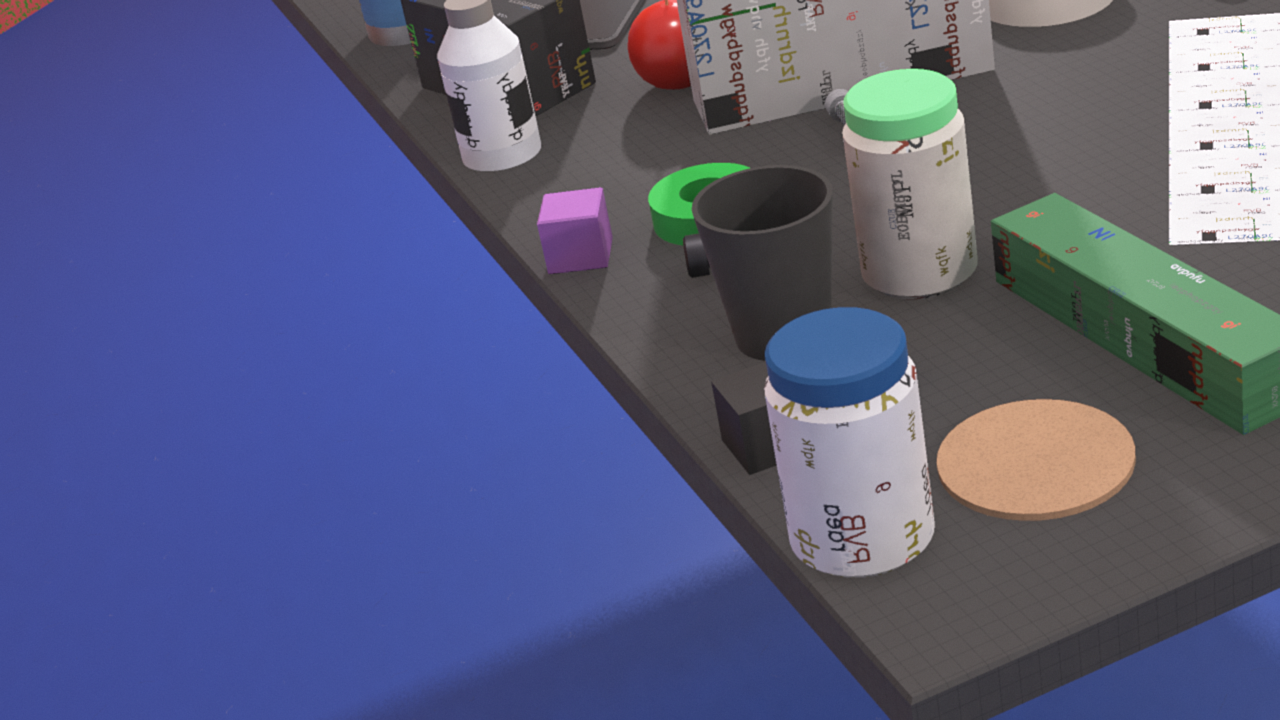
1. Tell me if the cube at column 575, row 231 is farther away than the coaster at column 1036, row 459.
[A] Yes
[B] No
A
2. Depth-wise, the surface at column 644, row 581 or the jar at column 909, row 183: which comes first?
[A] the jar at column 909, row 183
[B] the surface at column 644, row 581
A
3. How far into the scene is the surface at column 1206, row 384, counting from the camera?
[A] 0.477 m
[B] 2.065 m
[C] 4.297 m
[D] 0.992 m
D
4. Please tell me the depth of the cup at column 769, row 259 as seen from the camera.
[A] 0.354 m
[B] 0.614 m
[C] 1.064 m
C
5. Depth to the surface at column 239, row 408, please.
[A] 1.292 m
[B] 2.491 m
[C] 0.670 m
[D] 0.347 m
B
